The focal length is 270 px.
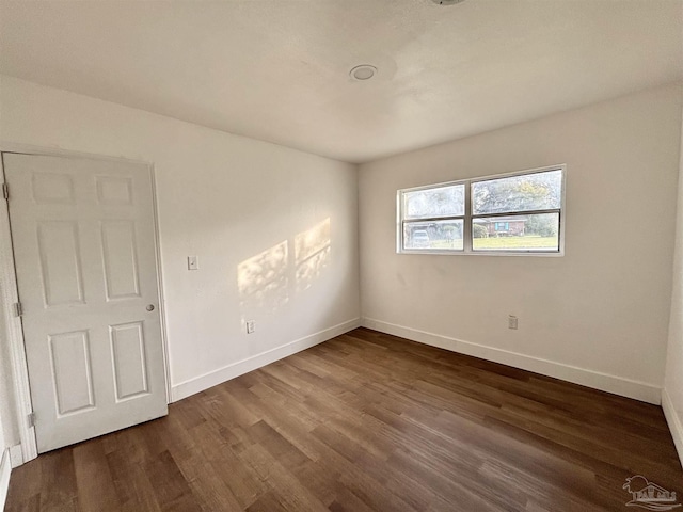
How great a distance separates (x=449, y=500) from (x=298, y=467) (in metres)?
0.91

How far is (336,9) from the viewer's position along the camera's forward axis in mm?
1307

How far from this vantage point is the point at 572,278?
2.54 meters

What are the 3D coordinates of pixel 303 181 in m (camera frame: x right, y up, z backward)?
(-0.49, 0.97, -3.51)

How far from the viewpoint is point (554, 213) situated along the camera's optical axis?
265cm

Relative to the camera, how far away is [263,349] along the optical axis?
3.14m

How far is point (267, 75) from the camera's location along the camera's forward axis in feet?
5.97

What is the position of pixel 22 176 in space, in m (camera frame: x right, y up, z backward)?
(-2.14, 0.53, -1.80)

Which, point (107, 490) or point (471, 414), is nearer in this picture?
point (107, 490)

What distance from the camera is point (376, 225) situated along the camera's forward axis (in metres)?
4.09

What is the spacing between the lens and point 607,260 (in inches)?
93.4

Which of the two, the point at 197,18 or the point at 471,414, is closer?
the point at 197,18

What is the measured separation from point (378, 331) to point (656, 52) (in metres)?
3.76

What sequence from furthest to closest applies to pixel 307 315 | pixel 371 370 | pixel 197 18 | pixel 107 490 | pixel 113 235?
pixel 307 315 → pixel 371 370 → pixel 113 235 → pixel 107 490 → pixel 197 18

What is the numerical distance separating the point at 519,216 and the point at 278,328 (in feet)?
9.86

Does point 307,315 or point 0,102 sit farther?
point 307,315

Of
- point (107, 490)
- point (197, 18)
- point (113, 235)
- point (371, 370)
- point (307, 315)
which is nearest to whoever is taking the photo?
point (197, 18)

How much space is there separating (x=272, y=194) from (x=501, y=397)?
3.10m

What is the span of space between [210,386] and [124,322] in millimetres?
1046

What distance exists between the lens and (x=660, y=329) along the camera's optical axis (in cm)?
219

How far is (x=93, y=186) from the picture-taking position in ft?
6.64

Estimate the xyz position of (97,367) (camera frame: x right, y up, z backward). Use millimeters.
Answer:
(-1876, -858, -2066)

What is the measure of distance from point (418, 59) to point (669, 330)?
2.83 m
